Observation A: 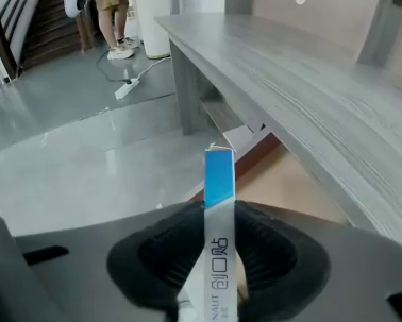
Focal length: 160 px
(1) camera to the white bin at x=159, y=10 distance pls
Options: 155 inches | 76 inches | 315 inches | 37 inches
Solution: 37 inches
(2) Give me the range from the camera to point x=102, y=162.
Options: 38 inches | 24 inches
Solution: 38 inches
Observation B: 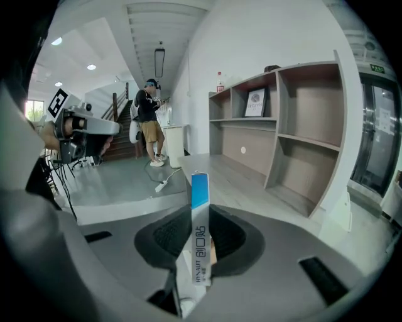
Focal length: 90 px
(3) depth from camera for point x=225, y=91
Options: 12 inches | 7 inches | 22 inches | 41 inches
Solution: 22 inches
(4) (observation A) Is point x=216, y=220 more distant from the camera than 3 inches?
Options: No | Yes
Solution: Yes
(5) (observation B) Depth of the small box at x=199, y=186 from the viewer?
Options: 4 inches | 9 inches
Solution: 4 inches
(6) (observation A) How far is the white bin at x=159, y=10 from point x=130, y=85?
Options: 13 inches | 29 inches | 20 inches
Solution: 29 inches
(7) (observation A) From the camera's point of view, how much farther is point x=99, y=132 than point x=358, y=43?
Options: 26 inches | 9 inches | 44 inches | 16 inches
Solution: 26 inches
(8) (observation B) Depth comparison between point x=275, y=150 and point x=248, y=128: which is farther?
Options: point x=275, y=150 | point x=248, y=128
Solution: point x=248, y=128
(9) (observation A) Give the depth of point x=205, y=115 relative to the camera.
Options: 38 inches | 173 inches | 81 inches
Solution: 38 inches
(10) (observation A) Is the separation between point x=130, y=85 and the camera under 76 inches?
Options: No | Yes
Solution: Yes
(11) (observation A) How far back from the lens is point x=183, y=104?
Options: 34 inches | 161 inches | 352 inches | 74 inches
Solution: 34 inches
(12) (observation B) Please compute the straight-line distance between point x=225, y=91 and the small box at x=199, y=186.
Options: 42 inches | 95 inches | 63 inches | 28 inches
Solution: 28 inches
